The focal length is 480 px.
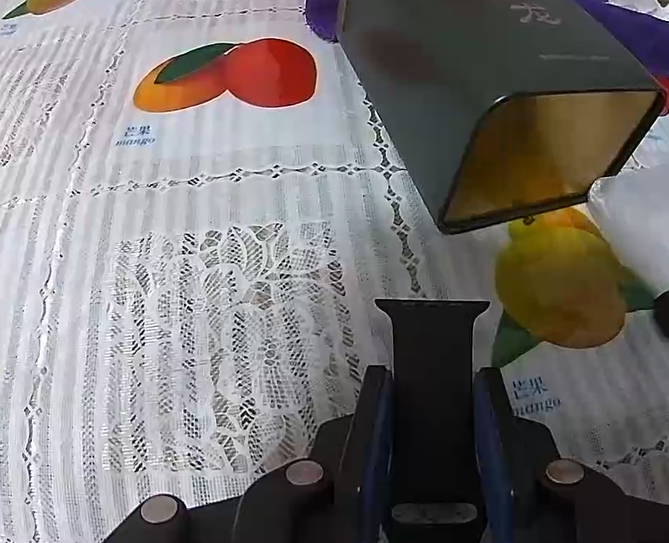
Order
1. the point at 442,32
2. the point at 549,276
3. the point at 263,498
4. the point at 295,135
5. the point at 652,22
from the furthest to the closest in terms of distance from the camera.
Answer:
the point at 652,22 → the point at 295,135 → the point at 549,276 → the point at 442,32 → the point at 263,498

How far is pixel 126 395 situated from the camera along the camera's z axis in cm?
12.5

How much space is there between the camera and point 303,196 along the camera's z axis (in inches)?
6.51

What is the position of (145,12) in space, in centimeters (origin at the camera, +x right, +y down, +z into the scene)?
(-11.5, -14.3, 22.9)

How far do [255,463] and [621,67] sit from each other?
0.16 m

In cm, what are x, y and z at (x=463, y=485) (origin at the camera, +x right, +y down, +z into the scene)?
(3.0, 5.4, 10.8)

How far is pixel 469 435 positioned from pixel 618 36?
0.819 ft

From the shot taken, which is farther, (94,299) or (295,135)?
(295,135)

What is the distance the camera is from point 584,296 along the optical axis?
0.15 m

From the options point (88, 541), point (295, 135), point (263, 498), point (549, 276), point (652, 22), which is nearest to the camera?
point (263, 498)

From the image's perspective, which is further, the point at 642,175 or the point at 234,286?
the point at 642,175

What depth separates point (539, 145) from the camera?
131mm

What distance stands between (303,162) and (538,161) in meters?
0.08

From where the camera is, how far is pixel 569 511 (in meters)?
0.07

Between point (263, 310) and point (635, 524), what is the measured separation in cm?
11.2

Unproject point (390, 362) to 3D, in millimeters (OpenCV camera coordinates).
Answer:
(16, 26, 135)

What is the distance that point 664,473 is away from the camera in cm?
11.4

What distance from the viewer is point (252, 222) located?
6.23 inches

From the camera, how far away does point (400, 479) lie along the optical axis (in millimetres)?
112

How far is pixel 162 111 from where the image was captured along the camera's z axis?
0.610ft

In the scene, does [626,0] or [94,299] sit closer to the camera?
[94,299]

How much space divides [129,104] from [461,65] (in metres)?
0.14

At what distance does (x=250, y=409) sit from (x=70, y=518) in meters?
0.06
